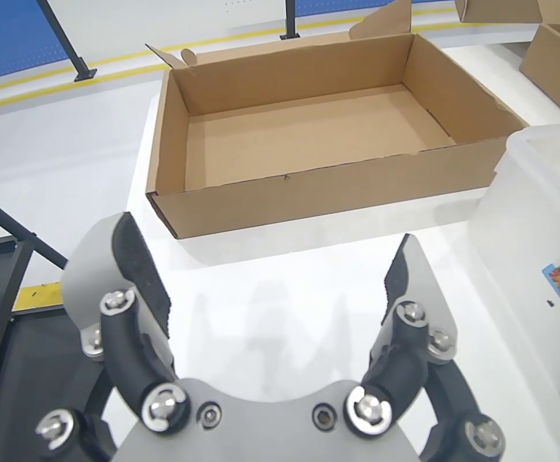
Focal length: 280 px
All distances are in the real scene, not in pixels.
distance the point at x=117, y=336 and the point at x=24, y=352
38.1 inches
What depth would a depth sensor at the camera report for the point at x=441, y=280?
9.0 inches
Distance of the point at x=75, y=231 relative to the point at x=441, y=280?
48.3 inches
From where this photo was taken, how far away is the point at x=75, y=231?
40.0 inches
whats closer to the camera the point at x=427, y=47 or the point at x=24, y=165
The point at x=427, y=47
